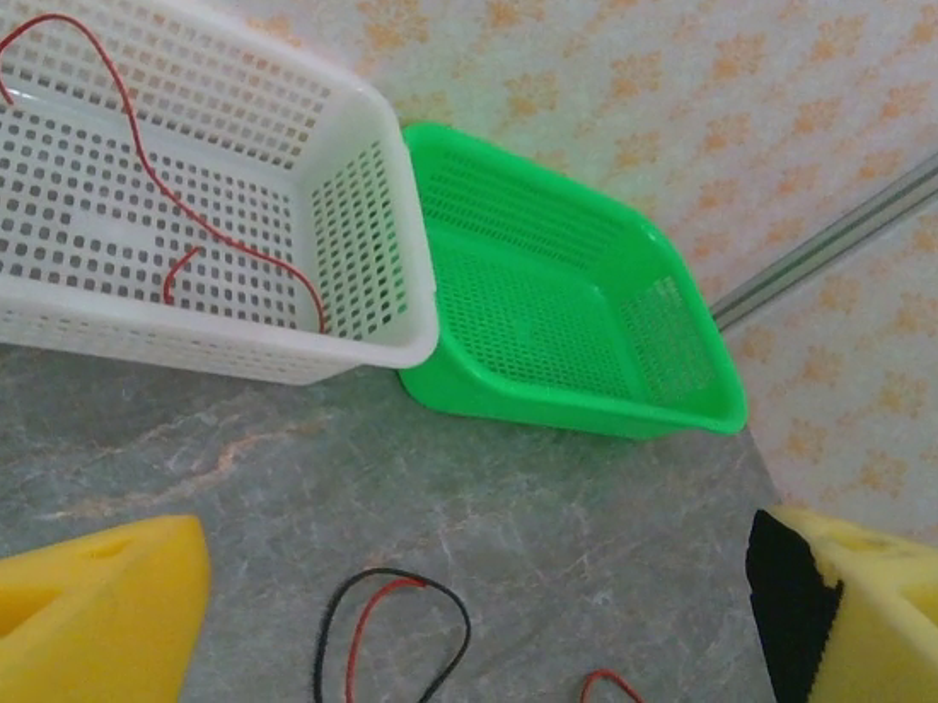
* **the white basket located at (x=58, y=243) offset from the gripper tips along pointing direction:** 31.1 centimetres
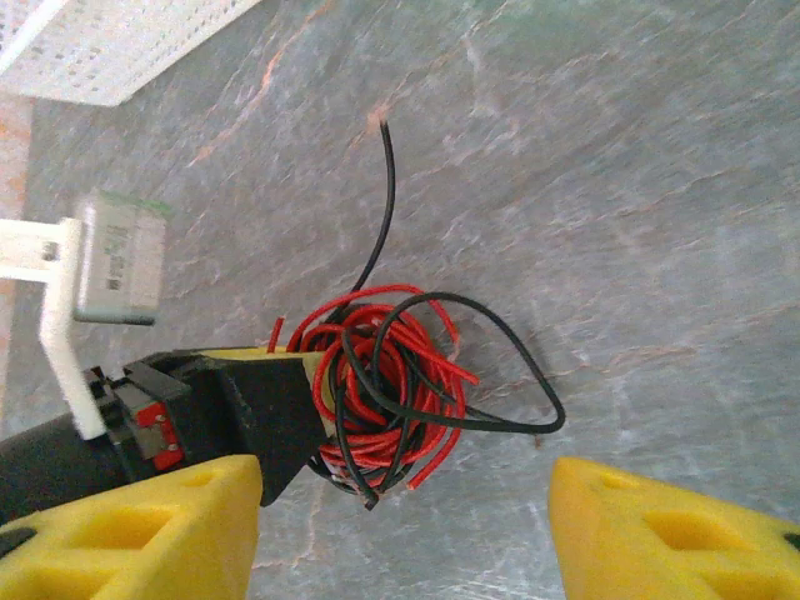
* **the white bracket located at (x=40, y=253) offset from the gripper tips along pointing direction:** 7.2 centimetres
